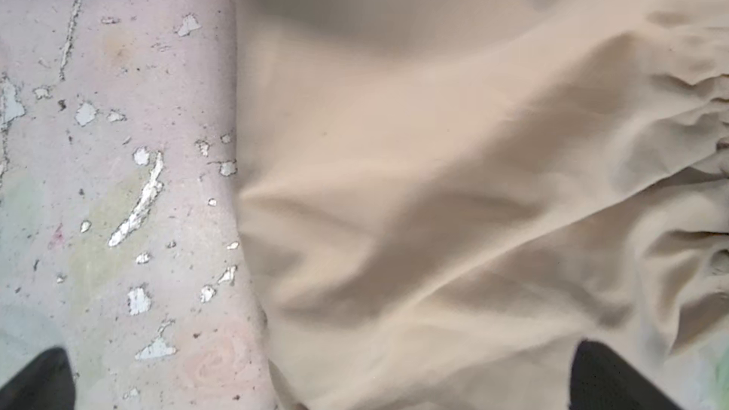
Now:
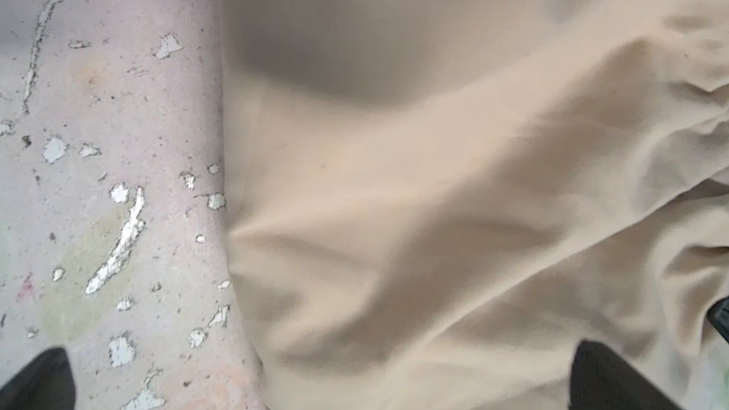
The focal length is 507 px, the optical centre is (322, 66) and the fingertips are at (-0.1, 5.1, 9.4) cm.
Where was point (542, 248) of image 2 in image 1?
[526, 221]
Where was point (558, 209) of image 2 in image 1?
[541, 186]
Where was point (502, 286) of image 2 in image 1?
[488, 254]
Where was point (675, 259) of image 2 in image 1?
[657, 241]
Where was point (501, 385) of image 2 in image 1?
[485, 349]
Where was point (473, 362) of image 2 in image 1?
[459, 326]
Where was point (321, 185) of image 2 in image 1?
[322, 152]
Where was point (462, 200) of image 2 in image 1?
[452, 176]
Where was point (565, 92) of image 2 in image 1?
[552, 80]
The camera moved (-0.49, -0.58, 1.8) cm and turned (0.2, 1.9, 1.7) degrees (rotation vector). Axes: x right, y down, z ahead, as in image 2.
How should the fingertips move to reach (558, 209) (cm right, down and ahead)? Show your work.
In image 1: (541, 186)
Lens distortion: small
Without the rotation = (541, 186) rotated by (-0.2, -1.9, -1.7) degrees = (525, 180)
Parallax in x = 525 - 558 = -33 px
Pixels from centre = 525 - 322 = 203 px
Depth = (focal length * move right - pixels from centre * move ahead) / parallax = (507 * (-0.49) - 203 * 1.8) / (-33) = (-248.43 - 365.4) / (-33) = -613.83 / (-33) = 18.6 cm
Right of the camera ≈ 8.7 cm
Down from the camera ≈ 4.9 cm
From the fingertips = (right, down, depth) - fingertips = (8.7, 4.9, 18.6) - (-0.1, 5.1, 9.4) = (8.8, -0.2, 9.2) cm
Between the fingers? no
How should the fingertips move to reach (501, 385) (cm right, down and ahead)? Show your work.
In image 1: (485, 349)
Lens distortion: small
Without the rotation = (485, 349) rotated by (-0.2, -1.9, -1.7) degrees = (475, 344)
Parallax in y = 344 - 385 = -41 px
Pixels from centre = 344 - 66 = 278 px
Depth = (focal length * move down - pixels from centre * move ahead) / parallax = (507 * (-0.58) - 278 * 1.8) / (-41) = (-294.06 - 500.4) / (-41) = -794.46 / (-41) = 19.4 cm
Right of the camera ≈ 6.9 cm
Down from the camera ≈ 11.3 cm
From the fingertips = (right, down, depth) - fingertips = (6.9, 11.3, 19.4) - (-0.1, 5.1, 9.4) = (7.0, 6.2, 10.0) cm
Between the fingers? no
